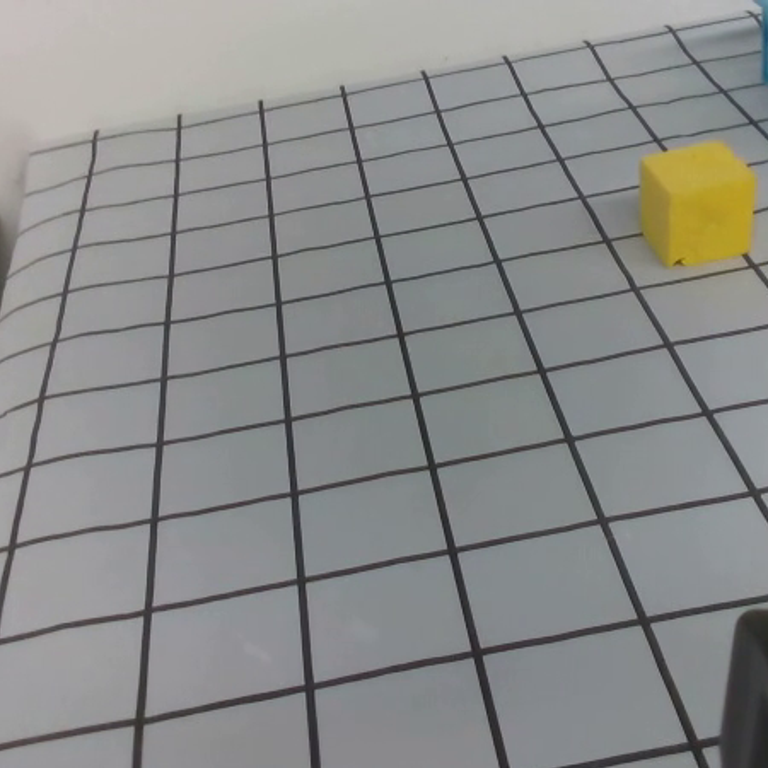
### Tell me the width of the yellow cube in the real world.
It's about 49 millimeters across.

